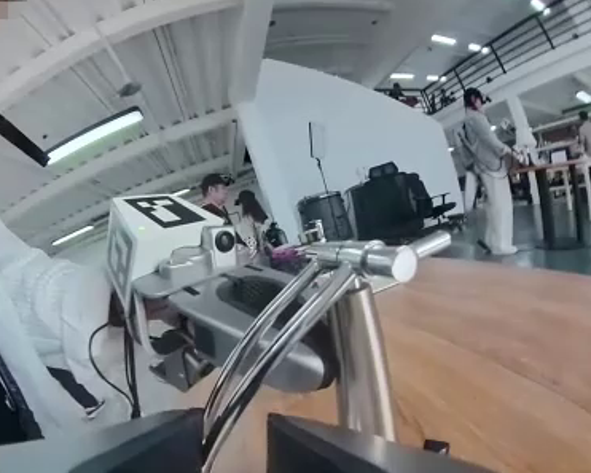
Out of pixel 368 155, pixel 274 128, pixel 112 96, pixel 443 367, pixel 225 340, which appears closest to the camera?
pixel 225 340

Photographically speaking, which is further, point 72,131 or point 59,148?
point 72,131

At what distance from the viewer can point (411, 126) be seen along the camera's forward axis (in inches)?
174.77

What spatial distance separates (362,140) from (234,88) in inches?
83.67

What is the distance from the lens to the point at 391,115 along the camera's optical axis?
428.9 cm

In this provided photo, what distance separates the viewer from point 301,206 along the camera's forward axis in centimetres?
328.5

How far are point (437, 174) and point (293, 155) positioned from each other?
2941mm

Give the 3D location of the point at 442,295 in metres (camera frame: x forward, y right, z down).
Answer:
(0.621, 0.406, 0.141)

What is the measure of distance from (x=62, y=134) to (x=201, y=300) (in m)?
3.372

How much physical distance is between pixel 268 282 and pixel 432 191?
502.5cm

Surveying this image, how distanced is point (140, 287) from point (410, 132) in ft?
16.998

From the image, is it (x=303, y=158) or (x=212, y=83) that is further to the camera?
(x=303, y=158)

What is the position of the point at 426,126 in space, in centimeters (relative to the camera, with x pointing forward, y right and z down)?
(460.2, 255.3, -219.4)

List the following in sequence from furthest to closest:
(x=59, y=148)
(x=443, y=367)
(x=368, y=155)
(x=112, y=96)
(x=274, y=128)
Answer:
(x=368, y=155), (x=274, y=128), (x=112, y=96), (x=59, y=148), (x=443, y=367)

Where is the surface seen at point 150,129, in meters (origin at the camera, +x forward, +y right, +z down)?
(2.971, -1.907, -1.590)

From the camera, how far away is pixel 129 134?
2819 millimetres

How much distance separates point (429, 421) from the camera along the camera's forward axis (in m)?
0.244

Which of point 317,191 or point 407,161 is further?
point 407,161

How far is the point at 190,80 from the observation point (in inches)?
95.85

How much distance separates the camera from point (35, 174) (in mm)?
2212

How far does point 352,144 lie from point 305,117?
0.852m

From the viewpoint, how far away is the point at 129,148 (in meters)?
2.978

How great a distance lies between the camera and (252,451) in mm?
255
